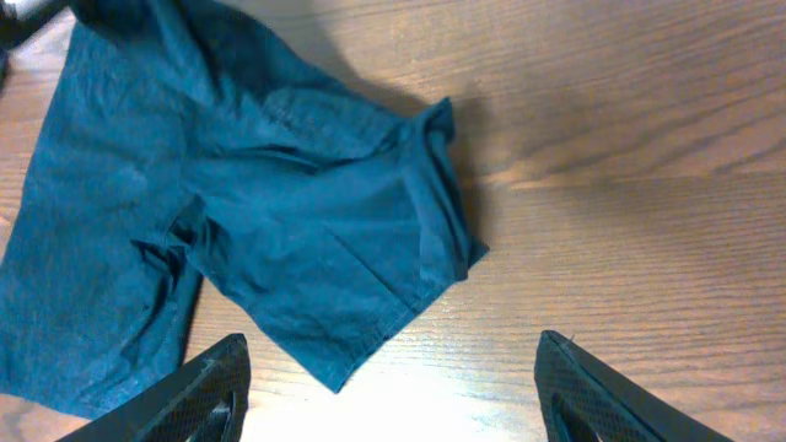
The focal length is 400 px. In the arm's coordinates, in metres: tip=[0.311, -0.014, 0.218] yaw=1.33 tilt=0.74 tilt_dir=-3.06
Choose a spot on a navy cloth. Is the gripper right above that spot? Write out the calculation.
Navy cloth: at (225, 171)
Going straight down, the gripper lands at: (473, 338)
Error right in the picture ≈ -0.217 m
Error up in the picture ≈ 0.147 m
Picture right, in the arm's axes = (cos(yaw), sin(yaw)) = (cos(1.33), sin(1.33)) = (0.238, 0.971)
Picture up, in the arm's axes = (-sin(yaw), cos(yaw)) = (-0.971, 0.238)
Move = error right × picture right + error up × picture up = -0.217 × (0.238, 0.971) + 0.147 × (-0.971, 0.238) = (-0.194, -0.176) m
Goal = tip + move = (0.311, -0.014) + (-0.194, -0.176) = (0.117, -0.190) m
Distance to move = √((-0.194)² + (-0.176)²) = 0.262 m
Lined up (within 0.02 m)? 0.262 ≥ 0.02, so no
